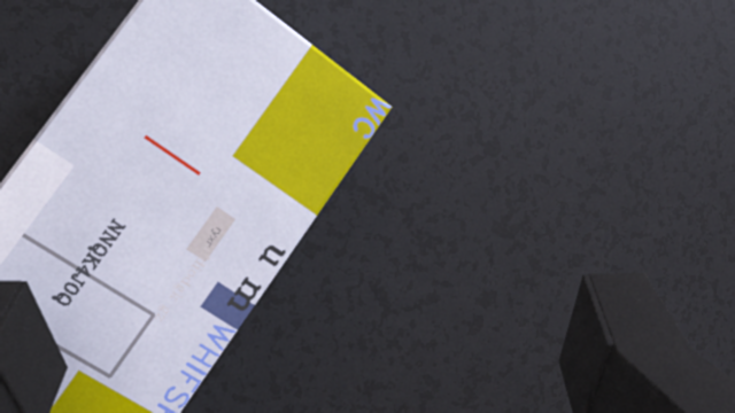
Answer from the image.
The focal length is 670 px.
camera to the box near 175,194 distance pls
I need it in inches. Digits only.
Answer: 5.1
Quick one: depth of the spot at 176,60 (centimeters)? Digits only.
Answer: 12.8
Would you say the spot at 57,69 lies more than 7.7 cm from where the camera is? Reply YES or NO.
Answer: YES
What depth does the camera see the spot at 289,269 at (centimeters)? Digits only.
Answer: 18.6
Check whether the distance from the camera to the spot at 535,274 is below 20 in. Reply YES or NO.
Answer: YES
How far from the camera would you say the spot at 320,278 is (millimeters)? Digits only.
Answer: 189
